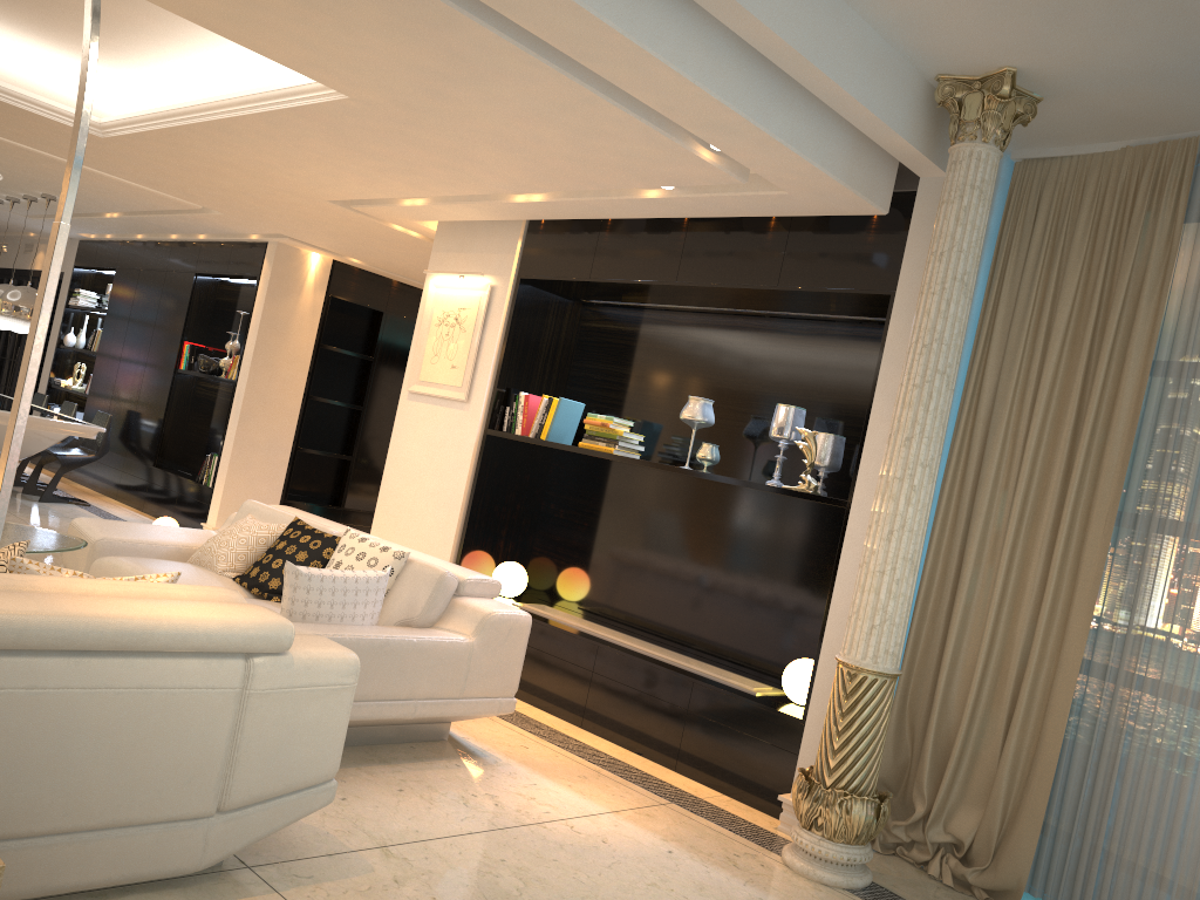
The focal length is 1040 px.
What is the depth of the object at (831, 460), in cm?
500.0
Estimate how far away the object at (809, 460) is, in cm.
479.1
